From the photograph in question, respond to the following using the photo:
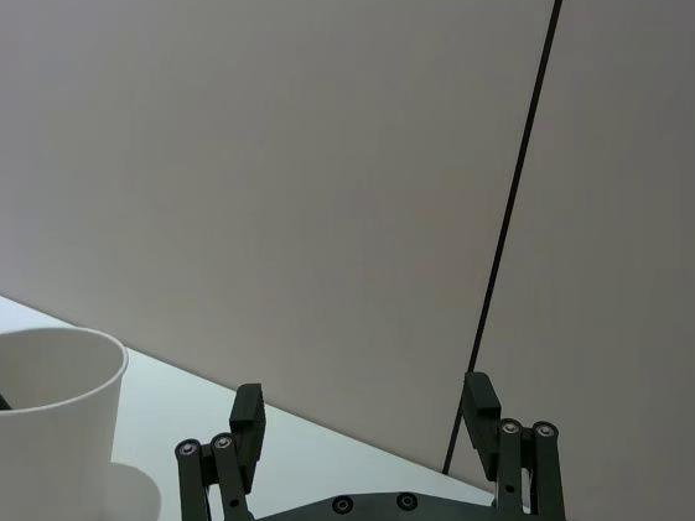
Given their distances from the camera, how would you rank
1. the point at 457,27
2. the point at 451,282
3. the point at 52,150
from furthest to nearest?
the point at 52,150
the point at 451,282
the point at 457,27

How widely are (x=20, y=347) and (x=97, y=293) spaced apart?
0.243 meters

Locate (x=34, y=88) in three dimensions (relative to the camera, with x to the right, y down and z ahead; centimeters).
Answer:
(-31.2, -17.2, 48.1)

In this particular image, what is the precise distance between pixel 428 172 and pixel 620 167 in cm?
12.1

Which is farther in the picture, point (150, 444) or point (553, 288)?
point (150, 444)

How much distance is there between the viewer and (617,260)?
0.309 metres

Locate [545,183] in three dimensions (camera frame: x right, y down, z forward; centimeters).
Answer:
(12.9, -5.0, 31.5)

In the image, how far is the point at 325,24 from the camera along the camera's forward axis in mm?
348

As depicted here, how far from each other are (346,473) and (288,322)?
13.3 centimetres

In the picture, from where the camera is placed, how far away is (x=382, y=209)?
0.367 metres

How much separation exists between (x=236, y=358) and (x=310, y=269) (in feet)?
0.428

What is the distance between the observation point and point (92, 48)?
1.446ft

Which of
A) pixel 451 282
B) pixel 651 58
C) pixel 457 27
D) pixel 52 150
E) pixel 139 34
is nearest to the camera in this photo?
pixel 651 58

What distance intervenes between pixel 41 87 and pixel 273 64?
0.266 meters

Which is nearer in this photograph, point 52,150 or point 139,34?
point 139,34

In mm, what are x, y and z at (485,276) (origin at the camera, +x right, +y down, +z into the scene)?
(98, 11, 348)

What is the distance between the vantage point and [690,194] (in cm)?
28.3

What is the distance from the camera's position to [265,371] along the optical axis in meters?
0.458

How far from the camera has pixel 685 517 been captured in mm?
335

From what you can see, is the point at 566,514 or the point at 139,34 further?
the point at 139,34

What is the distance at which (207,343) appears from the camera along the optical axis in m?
0.480

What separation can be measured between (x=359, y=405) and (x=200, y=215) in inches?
8.65

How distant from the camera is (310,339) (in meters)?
0.427
